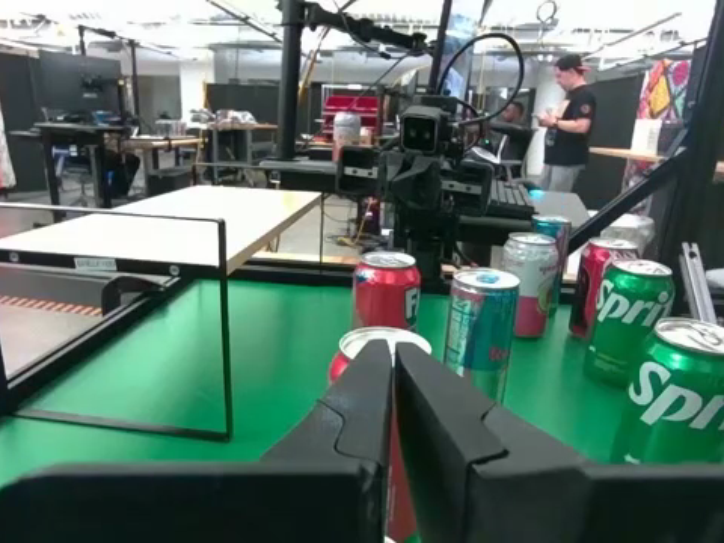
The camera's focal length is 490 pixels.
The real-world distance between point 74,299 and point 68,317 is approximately 0.29 m.
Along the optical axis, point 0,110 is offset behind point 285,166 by 3.60 m.
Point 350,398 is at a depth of 0.08 m.
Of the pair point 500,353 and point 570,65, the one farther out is point 570,65.
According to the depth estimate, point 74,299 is 2.93 m from the camera.
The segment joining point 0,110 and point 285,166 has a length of 5.19 m.
